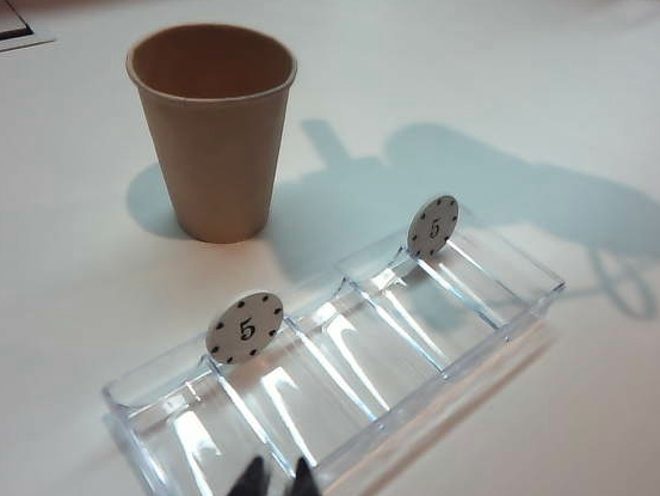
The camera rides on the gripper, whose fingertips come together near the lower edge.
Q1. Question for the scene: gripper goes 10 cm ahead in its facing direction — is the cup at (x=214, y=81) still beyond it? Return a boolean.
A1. true

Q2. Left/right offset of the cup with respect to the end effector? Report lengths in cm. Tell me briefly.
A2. 5.4 cm to the left.

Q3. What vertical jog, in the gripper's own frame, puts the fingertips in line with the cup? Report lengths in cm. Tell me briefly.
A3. Should be 2.4 cm up.

